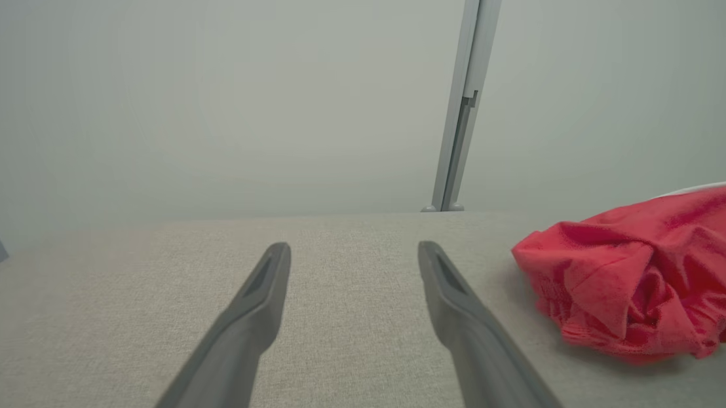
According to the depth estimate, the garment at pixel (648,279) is 19.6 cm from the camera.
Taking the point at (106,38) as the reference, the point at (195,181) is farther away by 12.4 cm.
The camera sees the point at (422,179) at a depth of 73.3 cm.
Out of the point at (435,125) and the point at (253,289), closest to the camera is the point at (253,289).
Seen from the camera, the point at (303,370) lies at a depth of 20.4 cm.
